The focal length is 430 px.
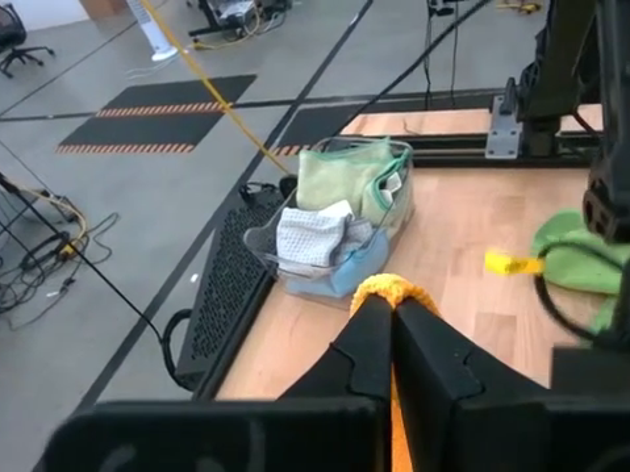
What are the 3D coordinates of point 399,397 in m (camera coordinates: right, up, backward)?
(0.018, -0.035, -0.091)

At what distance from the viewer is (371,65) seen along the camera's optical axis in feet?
9.656

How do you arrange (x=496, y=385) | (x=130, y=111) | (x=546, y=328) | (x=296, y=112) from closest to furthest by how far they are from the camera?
(x=496, y=385) < (x=546, y=328) < (x=296, y=112) < (x=130, y=111)

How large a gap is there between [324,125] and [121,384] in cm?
171.4

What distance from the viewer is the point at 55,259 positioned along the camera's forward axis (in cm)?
242.6

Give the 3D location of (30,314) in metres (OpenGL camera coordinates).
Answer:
(-1.375, -0.385, -2.175)

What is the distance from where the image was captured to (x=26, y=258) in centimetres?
248.4

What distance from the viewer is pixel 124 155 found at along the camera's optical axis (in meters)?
3.050

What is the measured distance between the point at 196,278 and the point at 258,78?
1.924 meters

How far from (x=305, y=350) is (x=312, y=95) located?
2568 millimetres

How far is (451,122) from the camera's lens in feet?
2.622

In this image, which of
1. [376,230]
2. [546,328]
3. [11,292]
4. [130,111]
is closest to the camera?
[546,328]

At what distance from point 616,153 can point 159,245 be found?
2205 mm

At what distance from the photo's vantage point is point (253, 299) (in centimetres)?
62.5

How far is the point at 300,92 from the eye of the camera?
2.958 meters

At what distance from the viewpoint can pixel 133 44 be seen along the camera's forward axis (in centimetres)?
480.5

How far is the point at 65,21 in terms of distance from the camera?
556.5 centimetres

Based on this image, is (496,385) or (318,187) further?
(318,187)

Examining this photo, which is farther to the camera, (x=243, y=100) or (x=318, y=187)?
(x=243, y=100)

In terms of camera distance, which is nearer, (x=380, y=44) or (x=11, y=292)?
(x=11, y=292)

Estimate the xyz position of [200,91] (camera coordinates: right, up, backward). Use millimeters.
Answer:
(-894, 1142, -3452)

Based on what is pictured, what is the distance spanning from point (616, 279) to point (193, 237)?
1992mm

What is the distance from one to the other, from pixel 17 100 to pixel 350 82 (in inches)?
140.67
